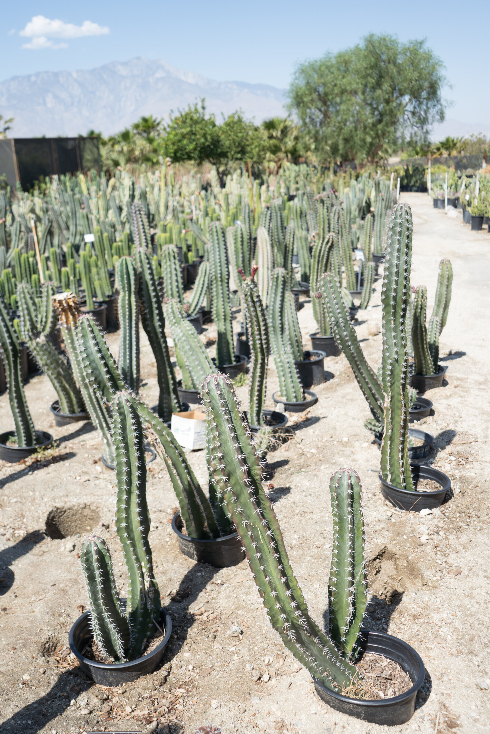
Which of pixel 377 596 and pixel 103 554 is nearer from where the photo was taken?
pixel 103 554

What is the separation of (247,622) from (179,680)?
446 mm

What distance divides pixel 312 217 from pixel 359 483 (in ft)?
28.1

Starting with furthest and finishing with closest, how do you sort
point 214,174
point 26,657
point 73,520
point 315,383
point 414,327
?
point 214,174 → point 315,383 → point 414,327 → point 73,520 → point 26,657

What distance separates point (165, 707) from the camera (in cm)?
231

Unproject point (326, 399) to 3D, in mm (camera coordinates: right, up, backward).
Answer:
(798, -322, -5297)

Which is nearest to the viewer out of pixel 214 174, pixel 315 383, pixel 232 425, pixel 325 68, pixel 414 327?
pixel 232 425

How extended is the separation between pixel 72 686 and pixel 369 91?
30791 mm

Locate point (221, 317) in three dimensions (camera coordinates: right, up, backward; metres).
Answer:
(-0.26, 0.53, -5.88)

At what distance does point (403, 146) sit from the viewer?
29.2m

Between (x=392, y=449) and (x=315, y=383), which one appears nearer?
(x=392, y=449)

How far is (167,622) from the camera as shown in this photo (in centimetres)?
260

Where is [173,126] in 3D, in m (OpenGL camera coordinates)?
(-3.07, 10.29, -23.12)

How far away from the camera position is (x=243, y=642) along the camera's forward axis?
2623 mm

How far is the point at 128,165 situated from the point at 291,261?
19.3 m

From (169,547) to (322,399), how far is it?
239 cm

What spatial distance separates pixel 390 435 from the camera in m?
3.40

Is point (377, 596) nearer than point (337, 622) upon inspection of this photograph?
No

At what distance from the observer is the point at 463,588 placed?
2779 millimetres

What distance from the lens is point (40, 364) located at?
498 centimetres

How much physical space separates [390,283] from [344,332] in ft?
2.53

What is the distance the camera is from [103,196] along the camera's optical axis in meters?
13.4

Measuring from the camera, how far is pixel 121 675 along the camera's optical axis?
2.42 m
